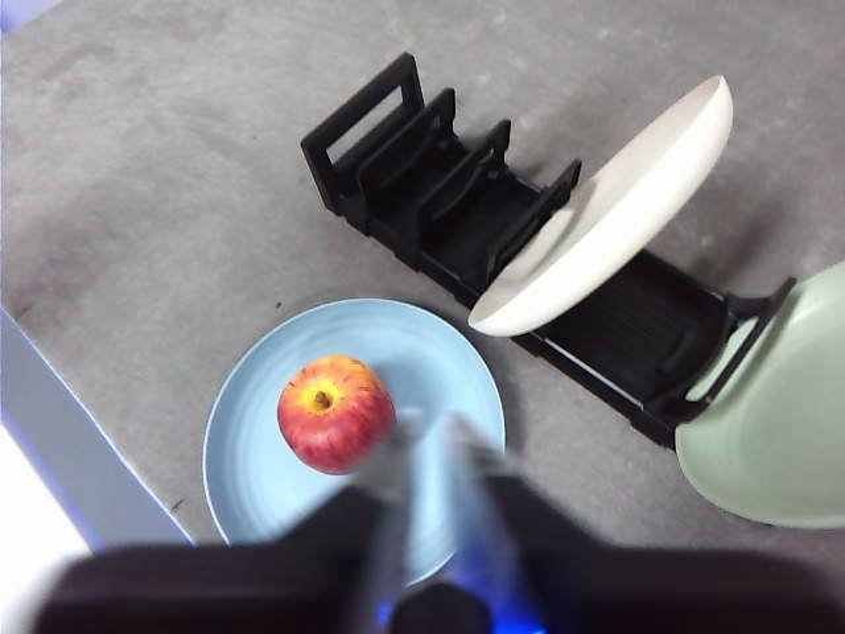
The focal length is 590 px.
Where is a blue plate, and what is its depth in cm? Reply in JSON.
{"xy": [259, 488], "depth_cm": 40.0}
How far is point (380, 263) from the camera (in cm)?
48.0
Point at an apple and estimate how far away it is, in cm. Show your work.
Position in the image: (336, 412)
Edge pixels: (293, 450), (374, 372)
Span in the image = √((374 - 293)² + (450 - 372)²) = 112 px
Real span ≈ 6.6 cm
Depth = focal length × real span / span in the image = 590 × 6.6 / 112 = 34.8 cm
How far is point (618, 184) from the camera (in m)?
0.35
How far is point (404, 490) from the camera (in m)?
0.10
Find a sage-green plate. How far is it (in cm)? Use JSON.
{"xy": [761, 455], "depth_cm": 34.4}
